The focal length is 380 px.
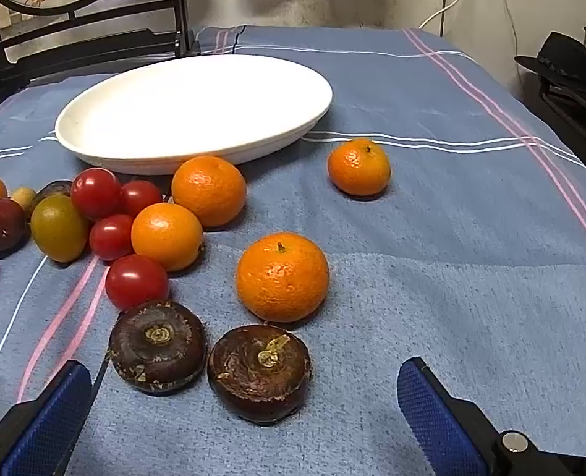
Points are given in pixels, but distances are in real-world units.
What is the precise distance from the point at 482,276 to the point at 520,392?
0.072 meters

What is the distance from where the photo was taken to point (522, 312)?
0.588ft

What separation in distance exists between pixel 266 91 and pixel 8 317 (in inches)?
12.82

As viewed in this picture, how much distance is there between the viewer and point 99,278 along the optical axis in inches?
7.87

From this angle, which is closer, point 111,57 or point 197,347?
point 197,347

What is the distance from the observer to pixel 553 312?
177mm

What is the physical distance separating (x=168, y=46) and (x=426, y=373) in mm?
540

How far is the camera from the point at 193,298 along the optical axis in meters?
0.189

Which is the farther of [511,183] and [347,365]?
[511,183]

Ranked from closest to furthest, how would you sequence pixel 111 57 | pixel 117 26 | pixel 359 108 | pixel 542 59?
pixel 359 108 → pixel 111 57 → pixel 542 59 → pixel 117 26

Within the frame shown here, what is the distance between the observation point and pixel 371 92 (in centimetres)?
41.4

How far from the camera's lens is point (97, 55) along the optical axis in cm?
47.5

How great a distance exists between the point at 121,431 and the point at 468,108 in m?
0.431

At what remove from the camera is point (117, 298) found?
0.552 ft

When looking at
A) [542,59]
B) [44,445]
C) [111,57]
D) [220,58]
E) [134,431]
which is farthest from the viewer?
[542,59]

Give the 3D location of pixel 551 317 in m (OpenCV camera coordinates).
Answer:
(0.147, 0.042, 0.175)

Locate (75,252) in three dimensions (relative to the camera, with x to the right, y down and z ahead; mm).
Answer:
(-130, 8, 203)

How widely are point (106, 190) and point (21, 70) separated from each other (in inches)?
19.78

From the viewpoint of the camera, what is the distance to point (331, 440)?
13.6cm

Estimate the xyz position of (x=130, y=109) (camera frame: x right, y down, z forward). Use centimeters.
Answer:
(-17.1, -14.0, 36.7)

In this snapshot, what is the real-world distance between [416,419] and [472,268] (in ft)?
0.419

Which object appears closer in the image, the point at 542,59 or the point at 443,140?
the point at 443,140

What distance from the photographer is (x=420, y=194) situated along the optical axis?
0.264 metres
